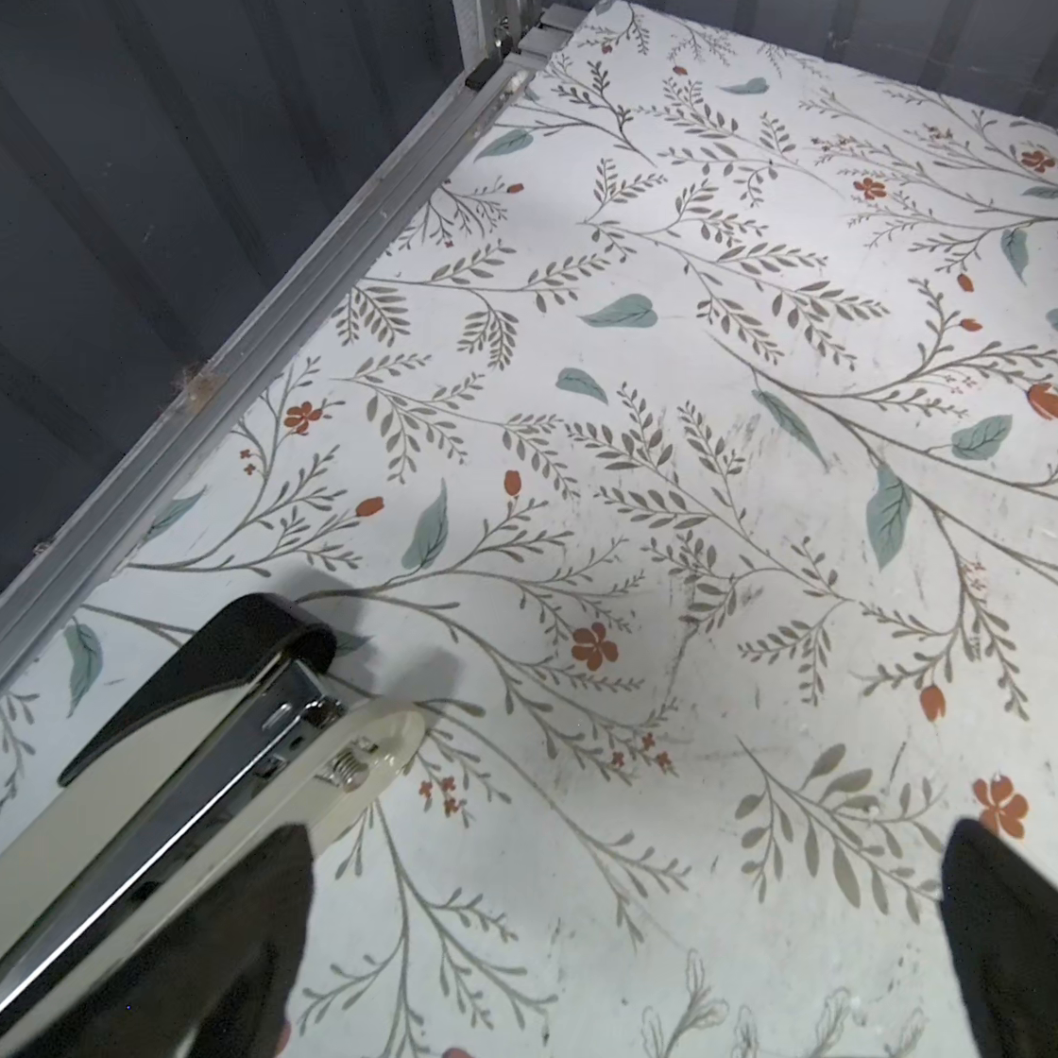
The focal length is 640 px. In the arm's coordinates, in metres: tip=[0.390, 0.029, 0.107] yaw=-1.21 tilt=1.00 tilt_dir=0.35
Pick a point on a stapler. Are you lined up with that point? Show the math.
Stapler: pixel (104, 891)
Spot straight below the gripper: (610, 882)
Error right in the image ≈ -0.120 m
Error up in the image ≈ -0.002 m
Image right, in the arm's axes = (cos(yaw), sin(yaw)) = (cos(-1.21), sin(-1.21)) = (0.353, -0.936)
Image up, in the arm's axes = (-sin(yaw), cos(yaw)) = (0.936, 0.353)
Move = error right × image right + error up × image up = -0.120 × (0.353, -0.936) + (-0.002) × (0.936, 0.353) = (-0.044, 0.112) m
Goal = tip + move = (0.390, 0.029) + (-0.044, 0.112) = (0.346, 0.141) m
Length of the move = √((-0.044)² + 0.112²) = 0.120 m
Lined up (within 0.02 m)? 0.120 ≥ 0.02, so no
